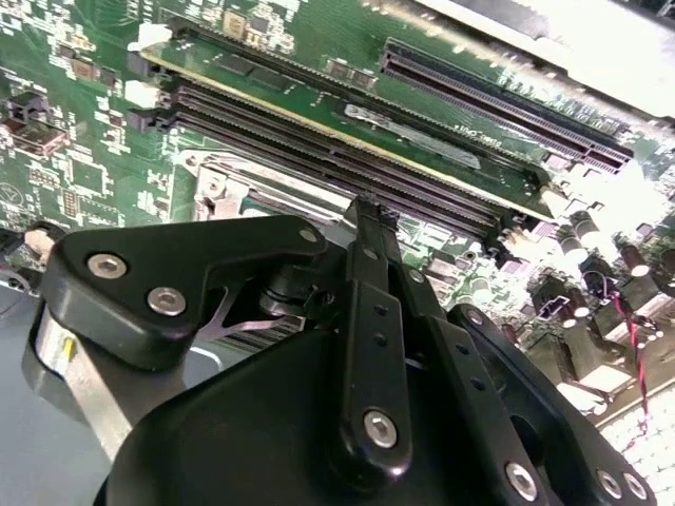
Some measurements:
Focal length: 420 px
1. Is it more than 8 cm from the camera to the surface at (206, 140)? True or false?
true
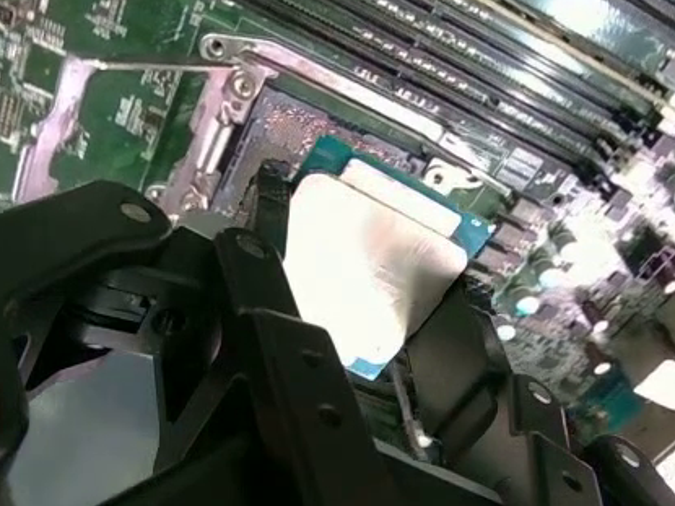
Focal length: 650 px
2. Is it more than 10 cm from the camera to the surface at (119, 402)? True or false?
true
